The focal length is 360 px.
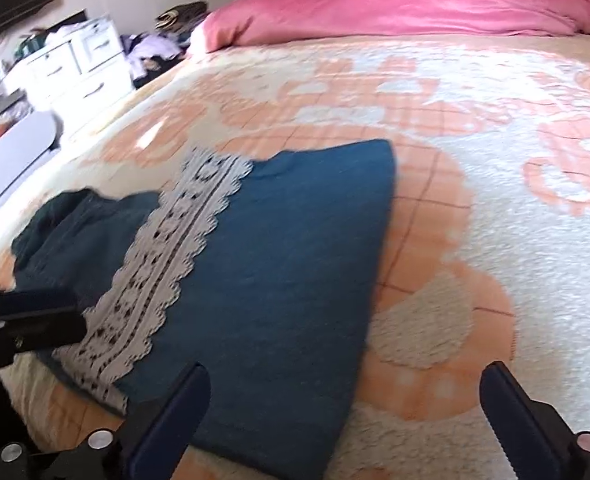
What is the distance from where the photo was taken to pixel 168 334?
0.618 feet

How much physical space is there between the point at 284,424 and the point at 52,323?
12.2cm

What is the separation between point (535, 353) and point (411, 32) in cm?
79.0

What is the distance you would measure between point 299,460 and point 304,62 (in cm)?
62.3

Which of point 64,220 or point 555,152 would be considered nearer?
point 555,152

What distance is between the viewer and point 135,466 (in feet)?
0.202

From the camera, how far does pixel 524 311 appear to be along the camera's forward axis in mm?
150

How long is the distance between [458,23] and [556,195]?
2.202 ft

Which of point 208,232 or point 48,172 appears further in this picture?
point 48,172

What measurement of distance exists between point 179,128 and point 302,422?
453 millimetres

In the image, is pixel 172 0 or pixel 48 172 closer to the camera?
pixel 48 172

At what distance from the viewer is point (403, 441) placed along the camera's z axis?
0.414 feet

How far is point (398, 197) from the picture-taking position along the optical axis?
24.6 centimetres

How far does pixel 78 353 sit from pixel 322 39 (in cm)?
83.9

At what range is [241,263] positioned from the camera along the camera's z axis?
0.718ft

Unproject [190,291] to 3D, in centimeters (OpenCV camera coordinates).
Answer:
(-6.3, 3.0, 20.8)

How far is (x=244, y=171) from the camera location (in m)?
0.275

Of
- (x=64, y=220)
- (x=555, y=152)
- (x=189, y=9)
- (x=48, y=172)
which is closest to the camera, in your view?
(x=555, y=152)

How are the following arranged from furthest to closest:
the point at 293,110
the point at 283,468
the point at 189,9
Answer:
the point at 189,9, the point at 293,110, the point at 283,468

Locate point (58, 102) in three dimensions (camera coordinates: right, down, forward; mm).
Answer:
(-1065, -622, 1246)

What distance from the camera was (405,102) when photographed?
14.57 inches

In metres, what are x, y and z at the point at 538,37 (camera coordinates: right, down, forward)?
(0.557, -0.511, 0.611)

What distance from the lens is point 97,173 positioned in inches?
18.20
